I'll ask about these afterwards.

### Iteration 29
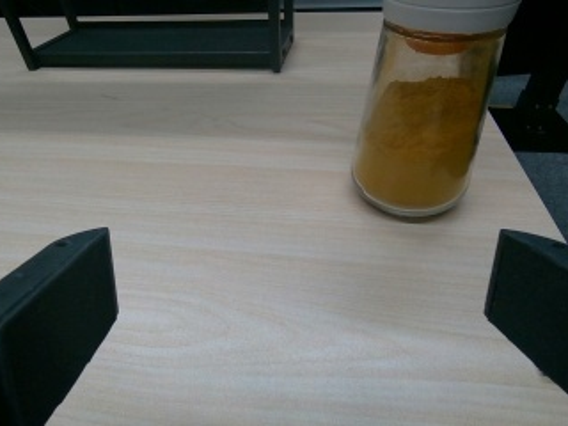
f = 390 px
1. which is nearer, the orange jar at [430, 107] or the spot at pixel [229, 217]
The orange jar at [430, 107] sits closer.
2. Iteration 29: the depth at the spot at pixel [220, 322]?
Depth: 15.8 cm.
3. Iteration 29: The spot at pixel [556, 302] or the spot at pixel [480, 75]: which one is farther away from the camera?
The spot at pixel [480, 75] lies farther out.

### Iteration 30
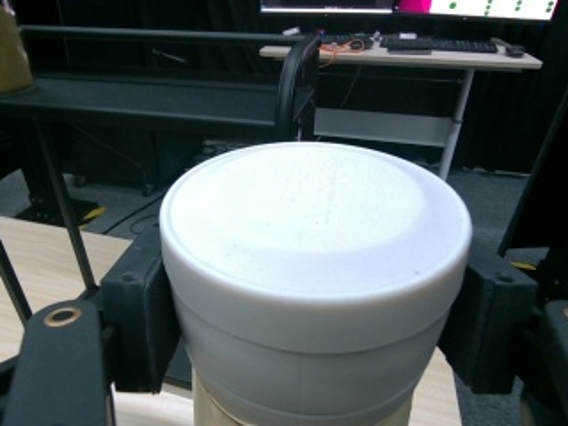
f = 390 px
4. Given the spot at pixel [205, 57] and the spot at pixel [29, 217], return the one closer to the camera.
The spot at pixel [29, 217], it seems.
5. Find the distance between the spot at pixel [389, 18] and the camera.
It's about 189.2 cm away.
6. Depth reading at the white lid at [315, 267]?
That's 5.8 cm.

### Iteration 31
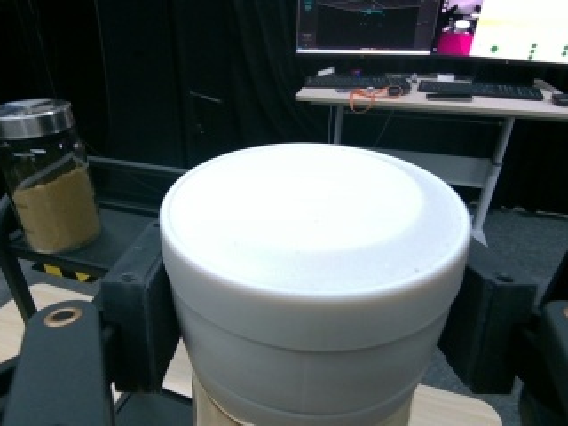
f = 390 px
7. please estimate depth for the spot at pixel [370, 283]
5.5 cm.
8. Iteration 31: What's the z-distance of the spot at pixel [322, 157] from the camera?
About 8.9 cm.
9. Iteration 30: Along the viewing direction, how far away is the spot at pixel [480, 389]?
7.5 cm, roughly.

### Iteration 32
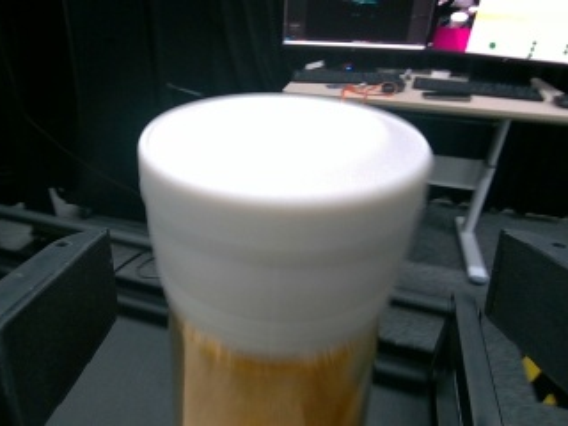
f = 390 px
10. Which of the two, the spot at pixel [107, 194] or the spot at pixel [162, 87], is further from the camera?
I think the spot at pixel [107, 194].
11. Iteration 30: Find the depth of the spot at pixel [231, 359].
Somewhere near 6.3 cm.
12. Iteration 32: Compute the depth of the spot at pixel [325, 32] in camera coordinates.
About 175.3 cm from the camera.
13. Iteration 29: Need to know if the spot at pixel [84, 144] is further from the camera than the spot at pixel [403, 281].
Yes.
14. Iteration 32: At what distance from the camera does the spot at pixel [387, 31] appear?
The depth is 174.2 cm.
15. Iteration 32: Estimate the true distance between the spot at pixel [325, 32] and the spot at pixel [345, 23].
Around 9.2 cm.
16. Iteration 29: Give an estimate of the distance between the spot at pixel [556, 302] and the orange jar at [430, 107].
Around 11.0 cm.
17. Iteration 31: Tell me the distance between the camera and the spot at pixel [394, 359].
The spot at pixel [394, 359] sits about 6.2 cm away.
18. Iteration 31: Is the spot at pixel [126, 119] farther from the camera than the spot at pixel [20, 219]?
Yes.
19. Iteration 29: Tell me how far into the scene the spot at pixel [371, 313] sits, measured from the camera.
It's roughly 16.0 cm from the lens.
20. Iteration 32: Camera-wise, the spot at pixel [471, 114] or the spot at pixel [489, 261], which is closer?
The spot at pixel [471, 114] sits closer.
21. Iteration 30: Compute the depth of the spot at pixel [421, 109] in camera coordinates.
About 207.8 cm from the camera.
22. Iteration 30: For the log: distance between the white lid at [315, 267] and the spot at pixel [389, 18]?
Approximately 212.7 cm.
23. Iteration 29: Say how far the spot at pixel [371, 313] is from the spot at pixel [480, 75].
Close to 10.6 cm.
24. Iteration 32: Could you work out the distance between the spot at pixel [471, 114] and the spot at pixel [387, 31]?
Around 63.7 cm, point to point.
